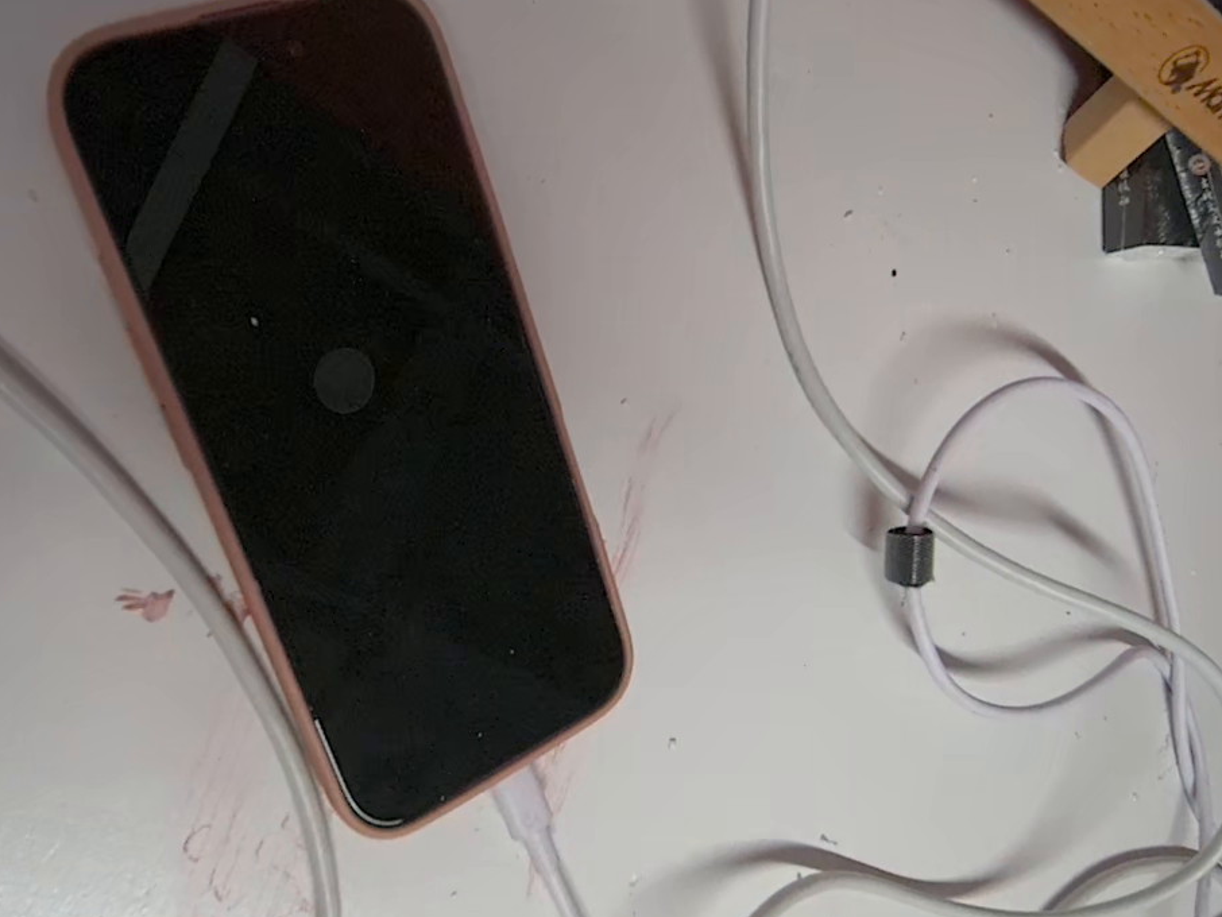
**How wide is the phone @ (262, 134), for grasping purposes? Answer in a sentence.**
My estimate is 0.074m.

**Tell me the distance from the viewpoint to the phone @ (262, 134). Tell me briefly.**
0.168m, roughly.

